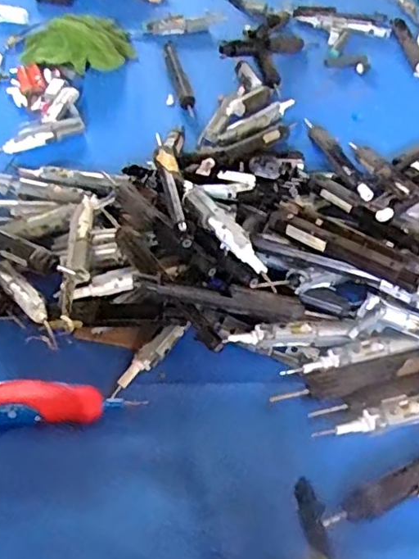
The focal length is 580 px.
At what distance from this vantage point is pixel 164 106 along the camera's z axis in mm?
729

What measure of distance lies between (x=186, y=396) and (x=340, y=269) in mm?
156

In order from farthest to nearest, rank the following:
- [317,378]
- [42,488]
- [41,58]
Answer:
[41,58]
[317,378]
[42,488]

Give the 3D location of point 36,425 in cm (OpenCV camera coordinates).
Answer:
(-12.7, 10.7, 42.4)

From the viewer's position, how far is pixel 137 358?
18.16 inches

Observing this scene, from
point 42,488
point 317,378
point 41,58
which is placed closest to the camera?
point 42,488

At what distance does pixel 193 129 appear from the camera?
2.218ft

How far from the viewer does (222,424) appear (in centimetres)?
43.9

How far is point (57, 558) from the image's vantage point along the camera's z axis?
0.388m

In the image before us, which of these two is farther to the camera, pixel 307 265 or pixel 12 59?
pixel 12 59

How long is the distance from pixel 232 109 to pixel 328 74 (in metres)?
0.166

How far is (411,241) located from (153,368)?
250 mm

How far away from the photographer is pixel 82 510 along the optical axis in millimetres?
403

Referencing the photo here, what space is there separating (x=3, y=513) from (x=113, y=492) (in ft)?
0.249

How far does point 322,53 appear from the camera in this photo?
783 mm

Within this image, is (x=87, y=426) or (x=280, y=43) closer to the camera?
(x=87, y=426)

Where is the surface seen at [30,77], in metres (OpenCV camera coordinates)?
(-0.227, -0.256, 0.716)

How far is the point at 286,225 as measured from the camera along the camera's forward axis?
48.4 cm

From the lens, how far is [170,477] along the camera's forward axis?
416 mm

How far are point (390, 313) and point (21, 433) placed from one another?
0.983 feet

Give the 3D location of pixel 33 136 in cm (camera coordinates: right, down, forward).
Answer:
(-19.5, -15.8, 62.9)

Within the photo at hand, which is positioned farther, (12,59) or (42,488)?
(12,59)

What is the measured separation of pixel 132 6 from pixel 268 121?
0.354 meters
